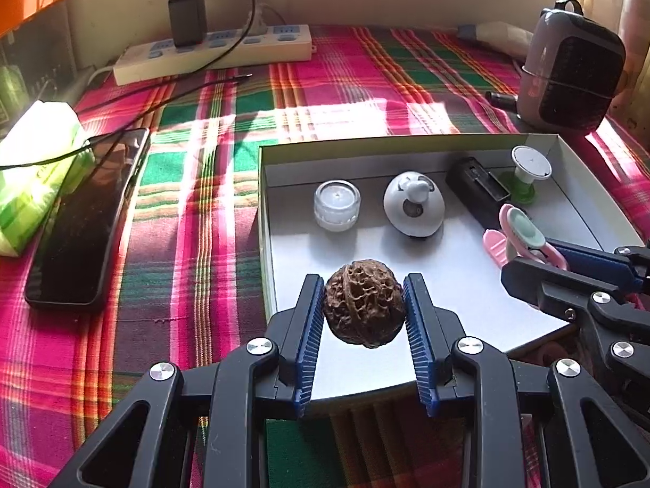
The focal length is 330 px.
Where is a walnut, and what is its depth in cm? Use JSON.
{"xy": [365, 304], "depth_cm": 10.2}
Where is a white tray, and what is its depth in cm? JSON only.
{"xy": [565, 156], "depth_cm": 23.8}
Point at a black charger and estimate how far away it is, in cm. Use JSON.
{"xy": [186, 15], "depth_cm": 29.7}
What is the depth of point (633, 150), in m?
0.337
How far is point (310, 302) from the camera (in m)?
0.099
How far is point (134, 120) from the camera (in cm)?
23.0
